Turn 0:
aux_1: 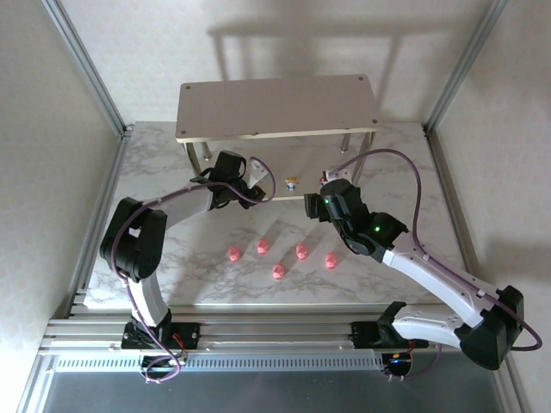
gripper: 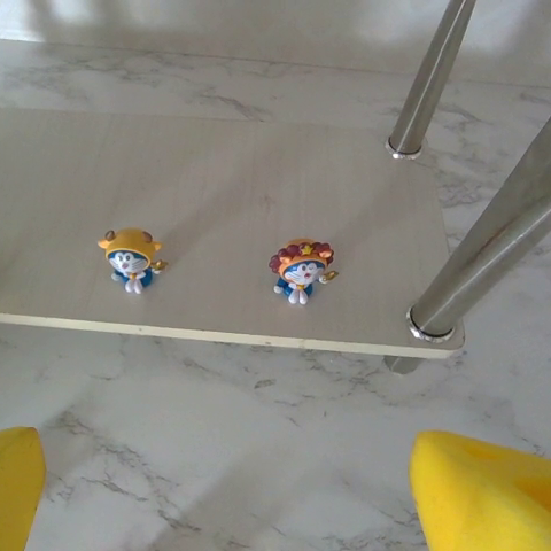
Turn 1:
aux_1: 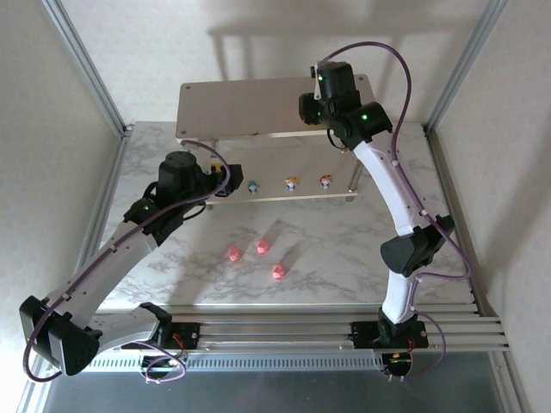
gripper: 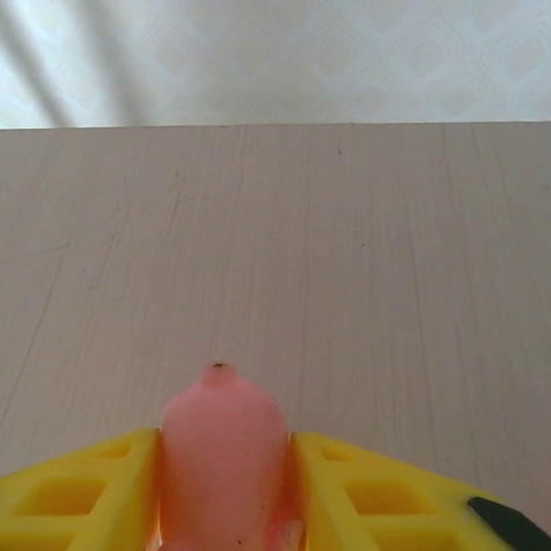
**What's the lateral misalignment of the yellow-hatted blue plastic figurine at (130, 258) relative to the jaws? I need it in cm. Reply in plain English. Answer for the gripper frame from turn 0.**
Just about 5.9 cm left.

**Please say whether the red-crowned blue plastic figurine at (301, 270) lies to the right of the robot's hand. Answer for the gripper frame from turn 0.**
yes

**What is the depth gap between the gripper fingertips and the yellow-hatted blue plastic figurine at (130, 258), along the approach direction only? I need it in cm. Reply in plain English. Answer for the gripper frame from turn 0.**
Approximately 18.3 cm.

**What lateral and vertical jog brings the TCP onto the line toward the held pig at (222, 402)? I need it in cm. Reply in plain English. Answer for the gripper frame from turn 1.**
Just 0.1 cm left and 1.2 cm up.

